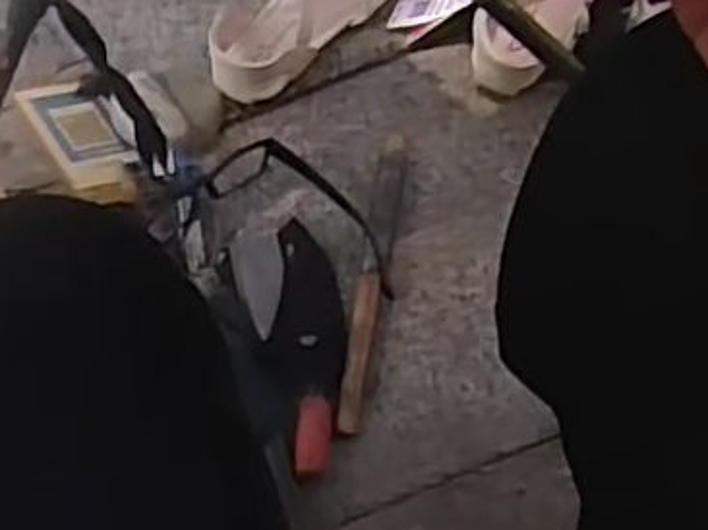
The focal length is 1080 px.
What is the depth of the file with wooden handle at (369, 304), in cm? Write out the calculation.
Opposite edges: (398, 135), (344, 436)
True size ≈ 20.8 cm
Apparent size = √((398 − 344)² + (436 − 135)²) = 306 px
Distance = focal length × true size ÷ apparent size = 1080 × 20.8 ÷ 306 = 73.4 cm
